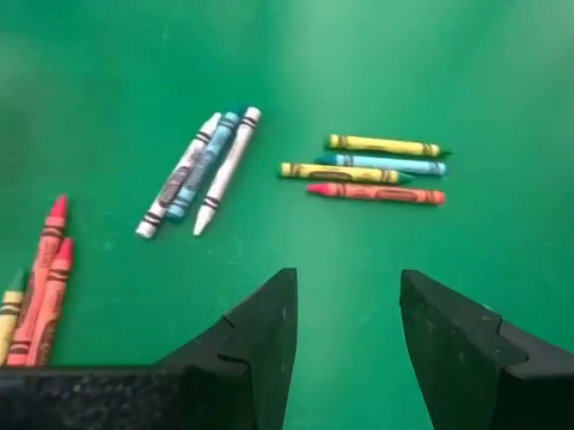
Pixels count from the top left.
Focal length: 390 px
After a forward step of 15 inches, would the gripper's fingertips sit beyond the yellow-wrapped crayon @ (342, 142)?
Yes.
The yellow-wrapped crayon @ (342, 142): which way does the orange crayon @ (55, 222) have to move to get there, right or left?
Right.
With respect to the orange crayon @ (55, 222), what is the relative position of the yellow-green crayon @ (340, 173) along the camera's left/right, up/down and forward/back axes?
6.3 inches right, 1.2 inches up, 1.7 inches forward.
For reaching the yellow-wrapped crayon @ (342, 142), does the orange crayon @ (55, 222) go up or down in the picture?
Up.
